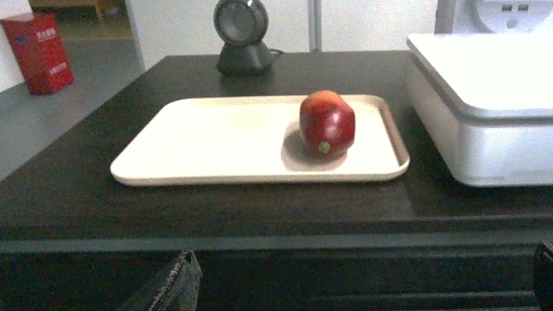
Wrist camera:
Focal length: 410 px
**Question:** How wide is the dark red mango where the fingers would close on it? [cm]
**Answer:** roughly 6 cm

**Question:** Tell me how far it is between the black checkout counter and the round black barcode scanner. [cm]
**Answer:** roughly 43 cm

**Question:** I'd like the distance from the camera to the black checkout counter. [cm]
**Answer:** roughly 37 cm

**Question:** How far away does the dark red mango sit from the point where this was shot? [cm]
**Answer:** roughly 40 cm

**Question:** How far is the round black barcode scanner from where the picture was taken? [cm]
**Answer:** roughly 70 cm

